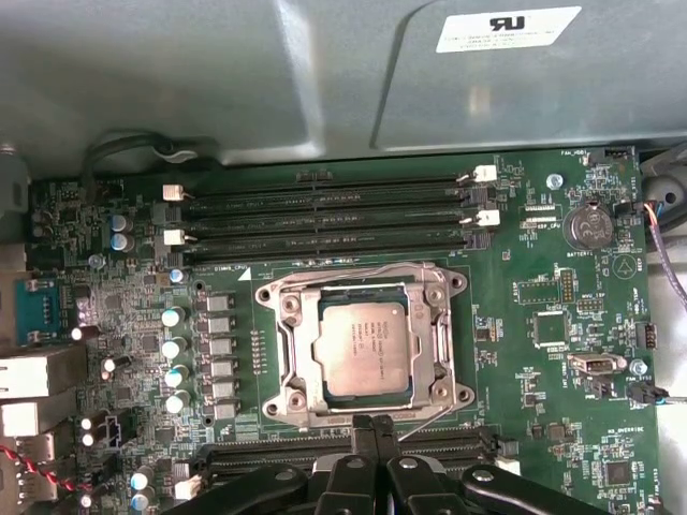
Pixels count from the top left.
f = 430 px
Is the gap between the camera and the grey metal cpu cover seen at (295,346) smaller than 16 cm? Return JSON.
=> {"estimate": false}
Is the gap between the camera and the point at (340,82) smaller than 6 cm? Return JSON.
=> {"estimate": false}
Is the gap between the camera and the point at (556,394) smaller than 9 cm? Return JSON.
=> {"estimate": false}
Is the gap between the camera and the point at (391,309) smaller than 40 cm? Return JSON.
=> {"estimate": true}
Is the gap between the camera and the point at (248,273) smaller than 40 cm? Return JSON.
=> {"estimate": true}
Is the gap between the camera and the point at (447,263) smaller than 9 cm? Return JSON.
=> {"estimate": false}
